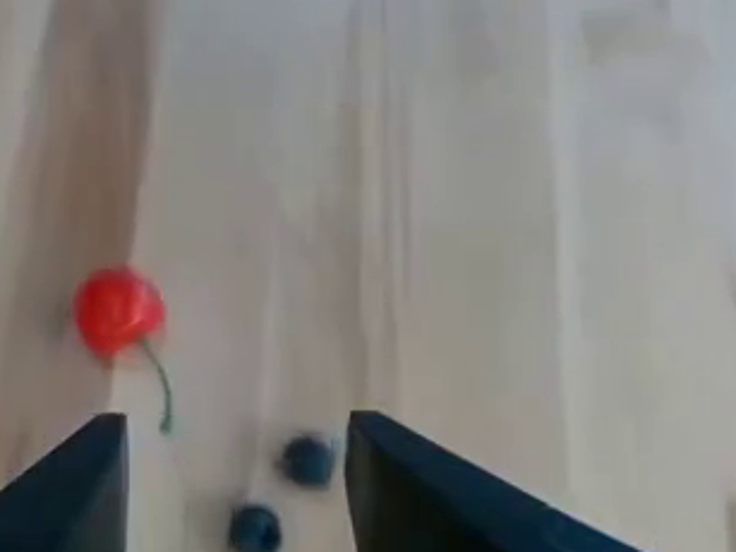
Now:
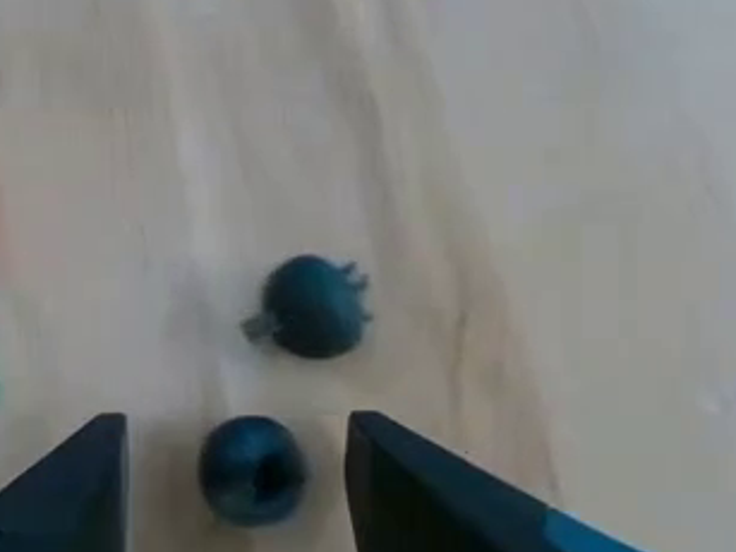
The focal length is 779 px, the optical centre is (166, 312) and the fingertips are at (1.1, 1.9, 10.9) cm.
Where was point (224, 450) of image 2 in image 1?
[246, 518]
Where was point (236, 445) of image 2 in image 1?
[253, 517]
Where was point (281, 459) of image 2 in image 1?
[277, 532]
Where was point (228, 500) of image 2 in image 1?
[245, 544]
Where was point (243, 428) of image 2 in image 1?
[258, 512]
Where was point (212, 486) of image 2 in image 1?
[236, 534]
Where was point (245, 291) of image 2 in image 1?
[277, 441]
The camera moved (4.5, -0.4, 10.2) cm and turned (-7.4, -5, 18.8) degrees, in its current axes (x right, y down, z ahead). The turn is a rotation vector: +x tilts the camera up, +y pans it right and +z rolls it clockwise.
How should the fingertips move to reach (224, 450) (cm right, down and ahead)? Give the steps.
In image 1: (246, 518)
Lens distortion: small
Corrected for the turn = (246, 518) rotated by (7.4, 5, -18.8) degrees = (358, 370)
Parallax in x = 358 - 224 = 134 px
Pixels from centre = 358 - 166 = 192 px
Depth = (focal length * move right - pixels from centre * move ahead) / parallax = (779 * 4.5 - 192 * 10.2) / 134 = (3505.5 - 1958.4) / 134 = 1547.1 / 134 = 11.5 cm
Right of the camera = (x - centre x) * depth / focal length = (224 - 166) * 11.5 / 779 = 0.9 cm
Down from the camera = (y - centre y) * depth / focal length = (450 - 312) * 11.5 / 779 = 2.0 cm
Offset = (right, down, depth) - fingertips = (0.9, 2.0, 11.5) - (1.1, 1.9, 10.9) = (-0.2, 0.1, 0.6) cm
Between the fingers? maybe
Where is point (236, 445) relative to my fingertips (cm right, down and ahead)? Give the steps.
In image 1: (253, 517)
Lens distortion: small
Corrected for the turn = (253, 517) rotated by (7.4, 5, -18.8) degrees = (364, 367)
Parallax in x = 364 - 236 = 128 px
Pixels from centre = 364 - 166 = 198 px
Depth = (focal length * move right - pixels from centre * move ahead) / parallax = (779 * 4.5 - 198 * 10.2) / 128 = (3505.5 - 2019.6) / 128 = 1485.9 / 128 = 11.6 cm
Right of the camera = (x - centre x) * depth / focal length = (236 - 166) * 11.6 / 779 = 1.0 cm
Down from the camera = (y - centre y) * depth / focal length = (445 - 312) * 11.6 / 779 = 2.0 cm
Offset = (right, down, depth) - fingertips = (1.0, 2.0, 11.6) - (1.1, 1.9, 10.9) = (-0.1, 0.1, 0.7) cm
Between the fingers? maybe
